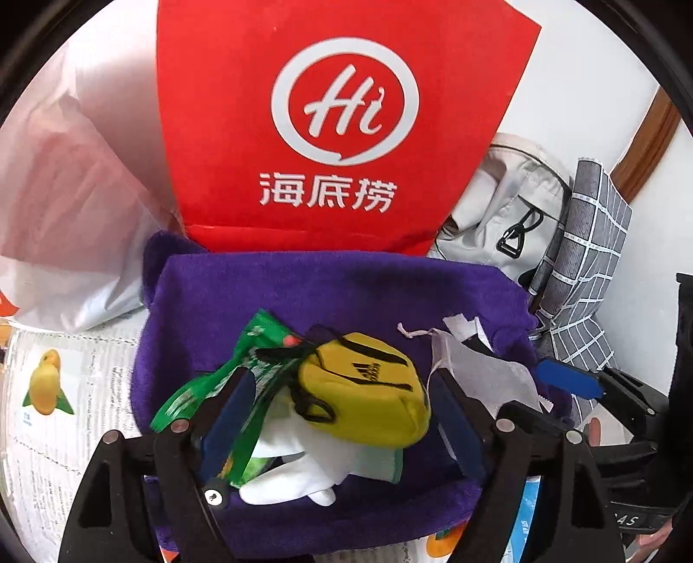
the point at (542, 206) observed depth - 8.0 in.
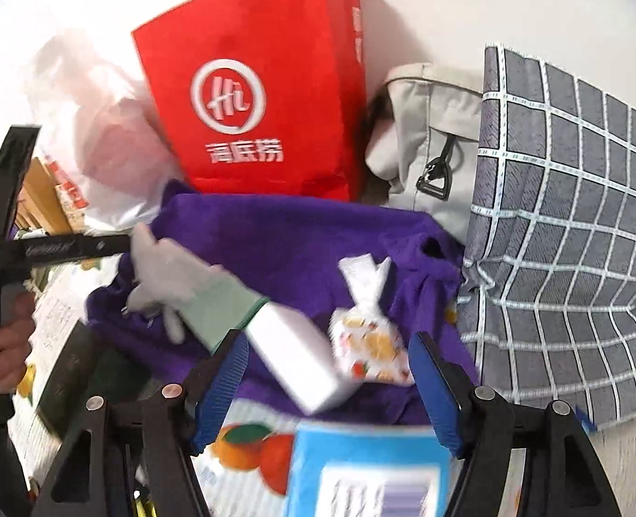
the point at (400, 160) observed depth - 10.3 in.
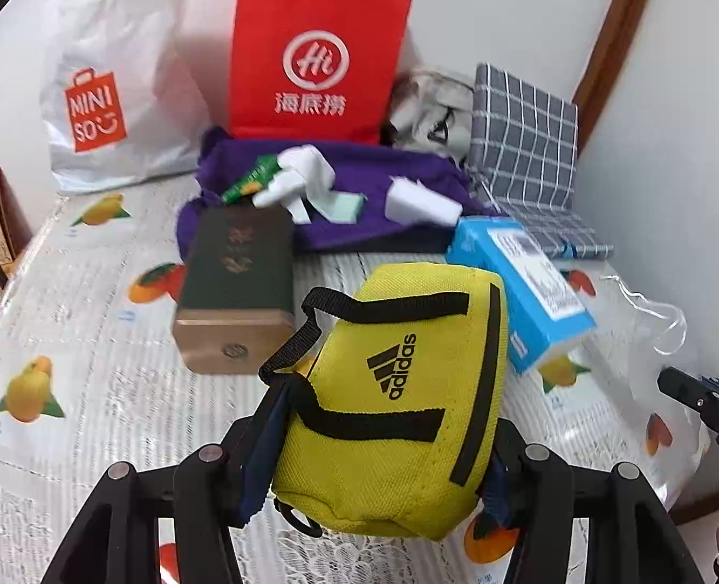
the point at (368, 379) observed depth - 4.1 in.
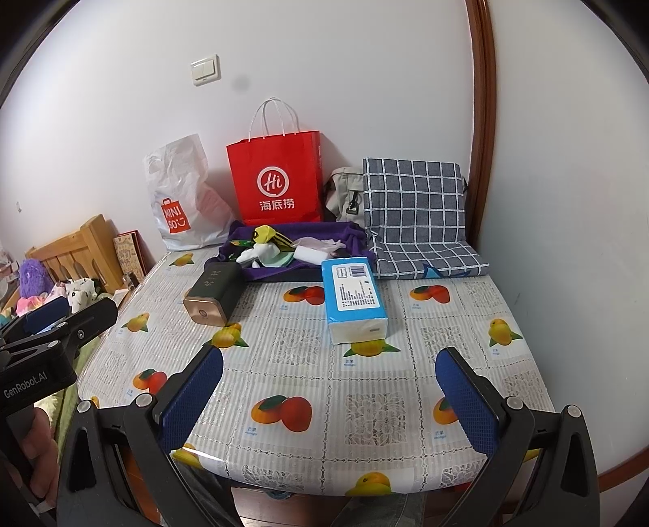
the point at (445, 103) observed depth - 21.4 in.
